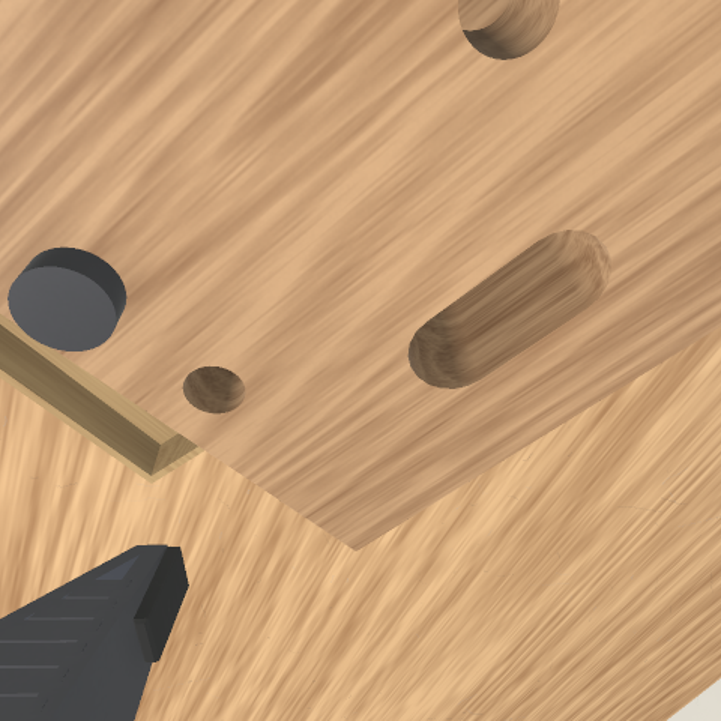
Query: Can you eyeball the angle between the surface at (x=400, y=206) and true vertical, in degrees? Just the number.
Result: 90
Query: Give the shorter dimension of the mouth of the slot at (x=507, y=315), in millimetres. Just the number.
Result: 20
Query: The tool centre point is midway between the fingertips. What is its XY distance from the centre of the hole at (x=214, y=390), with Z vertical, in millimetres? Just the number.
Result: 46
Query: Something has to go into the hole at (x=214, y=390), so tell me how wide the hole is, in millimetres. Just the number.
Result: 12
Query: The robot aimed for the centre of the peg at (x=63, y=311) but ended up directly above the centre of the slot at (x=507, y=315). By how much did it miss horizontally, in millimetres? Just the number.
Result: 81
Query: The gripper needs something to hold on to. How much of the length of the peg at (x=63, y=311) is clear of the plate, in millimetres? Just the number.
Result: 7
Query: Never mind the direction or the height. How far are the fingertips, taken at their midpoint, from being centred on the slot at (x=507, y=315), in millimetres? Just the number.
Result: 25
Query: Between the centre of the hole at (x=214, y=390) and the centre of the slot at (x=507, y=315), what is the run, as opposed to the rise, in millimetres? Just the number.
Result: 62
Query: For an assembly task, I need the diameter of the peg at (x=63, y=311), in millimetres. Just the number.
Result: 17
